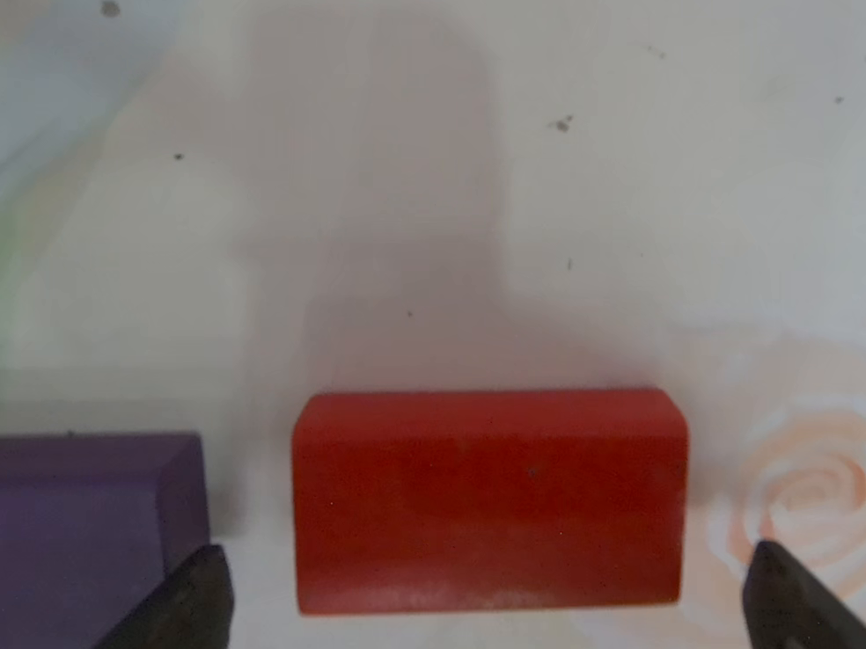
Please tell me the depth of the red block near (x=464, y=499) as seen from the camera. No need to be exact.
Maybe 9 cm.

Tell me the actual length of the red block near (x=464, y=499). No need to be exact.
Roughly 6 cm.

